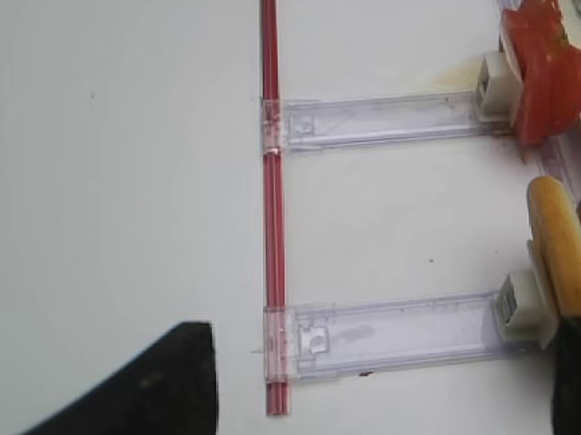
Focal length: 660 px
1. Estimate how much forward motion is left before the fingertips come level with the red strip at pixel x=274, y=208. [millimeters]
251 mm
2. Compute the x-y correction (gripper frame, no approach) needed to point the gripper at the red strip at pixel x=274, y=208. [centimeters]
6.0 cm to the left, 6.5 cm down
